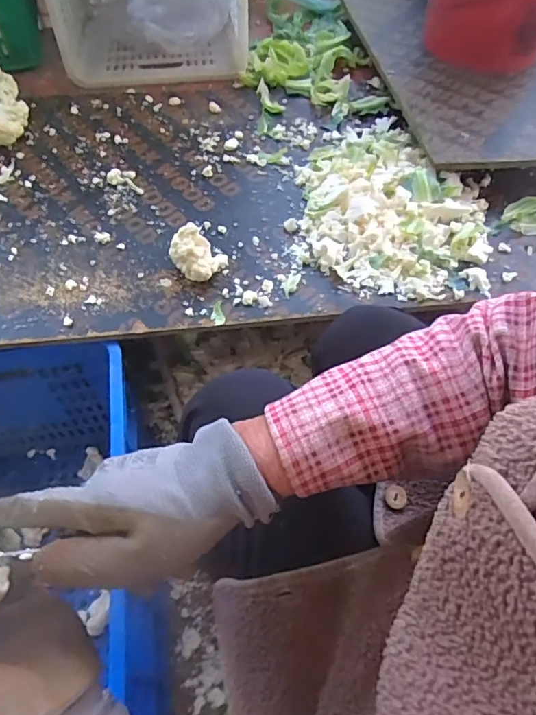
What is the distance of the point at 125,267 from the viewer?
0.729 meters

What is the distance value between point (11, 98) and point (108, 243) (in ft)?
1.168

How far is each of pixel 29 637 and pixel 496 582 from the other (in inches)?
10.27

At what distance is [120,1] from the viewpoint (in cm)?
87.6

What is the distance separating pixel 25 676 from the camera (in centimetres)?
28.7

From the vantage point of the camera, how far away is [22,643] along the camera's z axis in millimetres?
308

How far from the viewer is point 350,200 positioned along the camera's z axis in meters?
0.782

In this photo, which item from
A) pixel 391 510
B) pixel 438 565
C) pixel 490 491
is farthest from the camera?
pixel 391 510

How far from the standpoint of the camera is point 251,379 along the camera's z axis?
71.4 cm

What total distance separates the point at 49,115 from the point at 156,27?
0.251 metres

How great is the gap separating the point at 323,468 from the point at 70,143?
0.794 m

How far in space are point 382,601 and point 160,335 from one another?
1.432ft

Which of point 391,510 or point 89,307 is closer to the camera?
point 391,510

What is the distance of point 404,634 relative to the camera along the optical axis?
0.260m

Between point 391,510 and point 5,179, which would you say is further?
point 5,179

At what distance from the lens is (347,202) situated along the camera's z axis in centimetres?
78.0

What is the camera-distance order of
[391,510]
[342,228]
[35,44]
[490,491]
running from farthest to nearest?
[35,44] → [342,228] → [391,510] → [490,491]

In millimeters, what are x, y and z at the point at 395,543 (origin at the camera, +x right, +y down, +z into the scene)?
(93, 134, 389)

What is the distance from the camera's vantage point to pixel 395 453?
0.334 m

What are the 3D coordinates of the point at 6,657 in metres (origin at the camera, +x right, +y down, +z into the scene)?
(-0.145, 0.164, 0.303)

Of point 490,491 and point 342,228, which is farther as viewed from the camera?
point 342,228

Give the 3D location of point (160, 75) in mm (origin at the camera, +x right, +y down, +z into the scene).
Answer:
(-209, -547, 963)

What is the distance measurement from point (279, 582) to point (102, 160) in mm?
744
